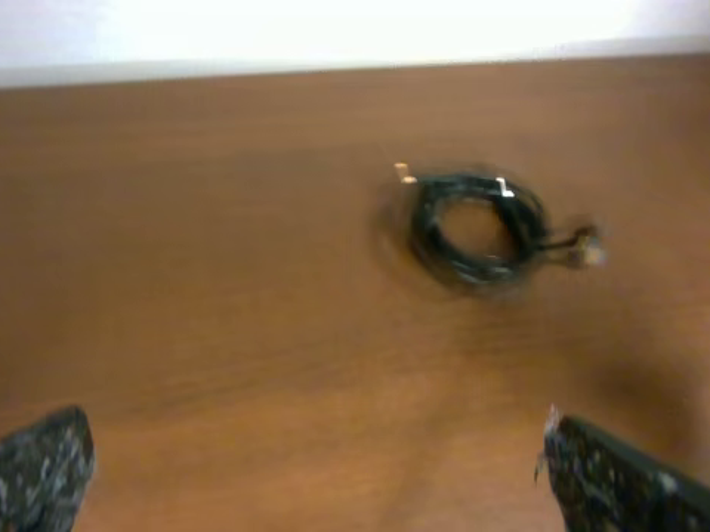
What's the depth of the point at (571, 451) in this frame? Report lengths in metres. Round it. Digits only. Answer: 0.09
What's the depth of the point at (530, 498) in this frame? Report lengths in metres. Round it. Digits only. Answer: 0.33
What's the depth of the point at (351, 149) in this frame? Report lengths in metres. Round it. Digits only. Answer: 0.53
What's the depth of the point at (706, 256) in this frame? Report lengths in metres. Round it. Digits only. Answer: 0.49
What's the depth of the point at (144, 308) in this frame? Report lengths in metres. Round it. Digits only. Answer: 0.38
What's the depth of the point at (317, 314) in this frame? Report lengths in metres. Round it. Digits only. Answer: 0.40
